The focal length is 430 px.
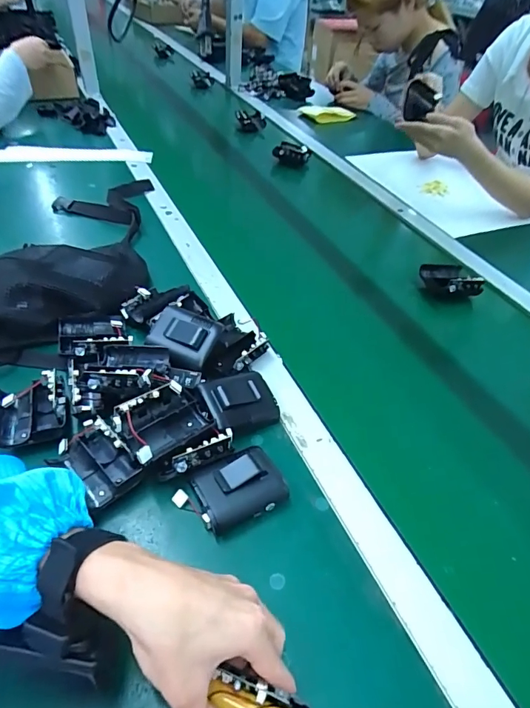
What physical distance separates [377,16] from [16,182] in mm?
992

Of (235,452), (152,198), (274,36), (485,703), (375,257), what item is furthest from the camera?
(274,36)

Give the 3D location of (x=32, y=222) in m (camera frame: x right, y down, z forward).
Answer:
(-0.462, -0.259, 0.855)

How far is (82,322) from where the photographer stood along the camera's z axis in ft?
1.756

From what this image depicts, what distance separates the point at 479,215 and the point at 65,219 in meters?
0.806

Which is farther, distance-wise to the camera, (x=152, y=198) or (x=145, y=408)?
(x=152, y=198)

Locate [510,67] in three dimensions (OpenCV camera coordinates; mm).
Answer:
(492, -572, 882)

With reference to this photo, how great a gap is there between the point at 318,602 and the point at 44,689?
0.210 m

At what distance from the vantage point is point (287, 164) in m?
1.024

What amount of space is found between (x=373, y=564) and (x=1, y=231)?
899mm

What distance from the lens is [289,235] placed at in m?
1.156

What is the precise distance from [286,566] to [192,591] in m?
0.131

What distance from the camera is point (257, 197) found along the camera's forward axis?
118.0cm

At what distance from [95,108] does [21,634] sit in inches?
49.52

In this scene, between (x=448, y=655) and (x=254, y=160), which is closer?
(x=448, y=655)

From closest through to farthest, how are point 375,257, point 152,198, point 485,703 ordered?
point 485,703
point 152,198
point 375,257

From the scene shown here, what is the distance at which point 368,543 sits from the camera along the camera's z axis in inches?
15.30

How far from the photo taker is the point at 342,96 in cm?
129.4

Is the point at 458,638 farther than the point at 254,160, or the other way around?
the point at 254,160

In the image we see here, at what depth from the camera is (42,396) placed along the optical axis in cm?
47.1

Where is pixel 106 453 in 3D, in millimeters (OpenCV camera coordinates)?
(-159, 100, 426)

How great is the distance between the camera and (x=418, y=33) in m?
1.203

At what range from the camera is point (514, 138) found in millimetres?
917
